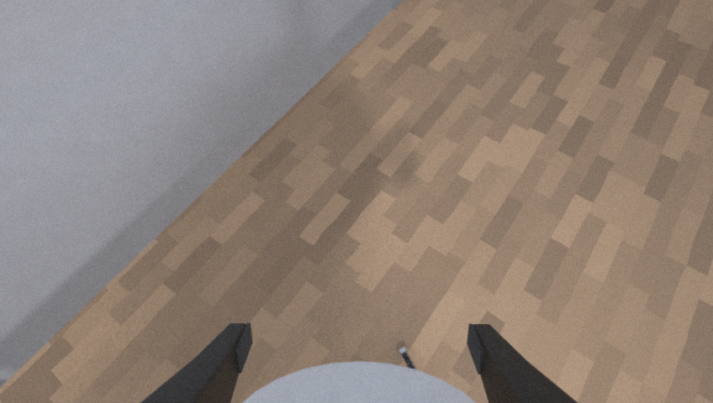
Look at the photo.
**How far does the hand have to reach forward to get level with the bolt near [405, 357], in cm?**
Approx. 13.0 centimetres.

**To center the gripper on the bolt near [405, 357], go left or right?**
Right.

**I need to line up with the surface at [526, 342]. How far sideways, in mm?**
132 millimetres to the right.

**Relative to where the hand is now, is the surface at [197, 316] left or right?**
Left.

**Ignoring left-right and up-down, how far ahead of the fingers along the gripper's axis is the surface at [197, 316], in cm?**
Approx. 16.2 centimetres.

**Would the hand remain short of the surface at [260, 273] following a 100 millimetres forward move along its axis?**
Yes.

